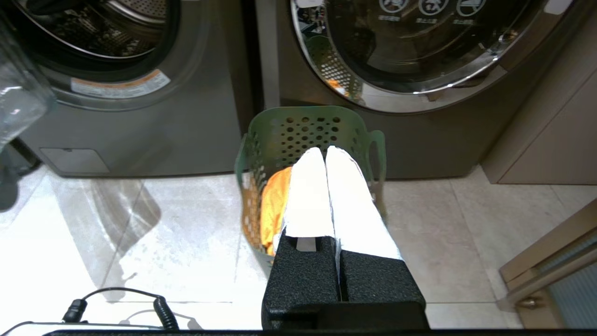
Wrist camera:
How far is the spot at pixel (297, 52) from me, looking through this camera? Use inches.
24.7 in.
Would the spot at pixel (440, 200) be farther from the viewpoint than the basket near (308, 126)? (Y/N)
Y.
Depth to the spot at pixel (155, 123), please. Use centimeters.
76.8 cm.
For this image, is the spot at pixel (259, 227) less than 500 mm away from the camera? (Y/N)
N.
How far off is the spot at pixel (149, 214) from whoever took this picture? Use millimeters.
855 mm.
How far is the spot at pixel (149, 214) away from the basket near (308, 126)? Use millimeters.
517 mm.
